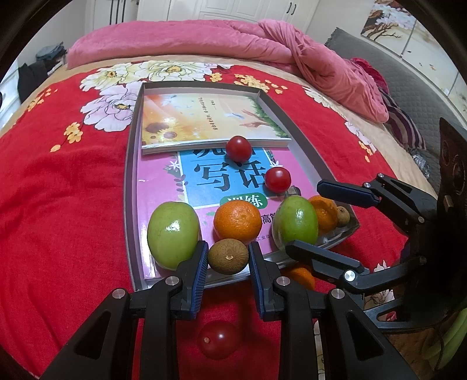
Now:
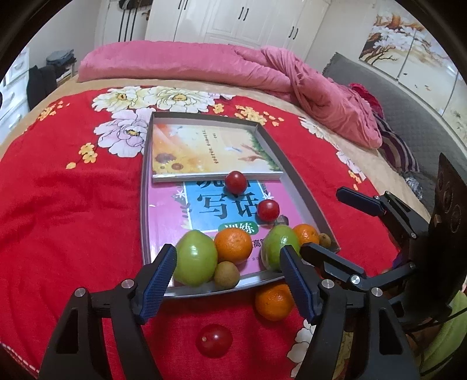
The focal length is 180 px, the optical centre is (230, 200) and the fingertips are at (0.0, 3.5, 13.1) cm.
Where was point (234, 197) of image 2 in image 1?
[238, 165]
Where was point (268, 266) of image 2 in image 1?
[281, 246]
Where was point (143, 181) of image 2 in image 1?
[131, 153]
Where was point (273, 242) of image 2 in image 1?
[286, 217]
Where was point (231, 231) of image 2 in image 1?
[235, 205]
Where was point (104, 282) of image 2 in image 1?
[89, 277]
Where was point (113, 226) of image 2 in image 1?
[98, 209]
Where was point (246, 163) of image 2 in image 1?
[249, 129]
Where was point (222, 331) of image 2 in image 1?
[227, 329]
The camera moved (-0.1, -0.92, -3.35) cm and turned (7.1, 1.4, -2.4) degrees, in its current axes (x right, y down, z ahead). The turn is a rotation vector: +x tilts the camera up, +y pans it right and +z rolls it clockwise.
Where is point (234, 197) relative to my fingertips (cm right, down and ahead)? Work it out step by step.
Match in image 1: (238, 165)
Lens distortion: small
Without the rotation = (238, 165) rotated by (-7.1, -1.4, 2.4) degrees = (234, 188)
Disparity in y = 188 - 197 = -9 px, too small to triangulate
Estimated depth ≈ 24.2 cm
Right of the camera = (x - centre x) · depth / focal length = (234 - 230) · 24.2 / 180 = 0.5 cm
Down from the camera = (y - centre y) · depth / focal length = (197 - 200) · 24.2 / 180 = -0.4 cm
From the fingertips = (right, down, depth) - fingertips = (0.5, -0.4, 24.2) - (0.0, 3.5, 13.1) = (0.5, -3.9, 11.1) cm
Between the fingers? no
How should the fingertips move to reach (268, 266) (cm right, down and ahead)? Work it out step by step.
Match in image 1: (281, 246)
Lens distortion: small
Without the rotation = (281, 246) rotated by (-7.1, -1.4, 2.4) degrees = (276, 272)
Disparity in x = 276 - 268 = 8 px, too small to triangulate
Estimated depth ≈ 17.1 cm
Right of the camera ≈ 3.9 cm
Down from the camera ≈ 6.7 cm
From the fingertips = (right, down, depth) - fingertips = (3.9, 6.7, 17.1) - (0.0, 3.5, 13.1) = (3.9, 3.2, 4.0) cm
Between the fingers? no
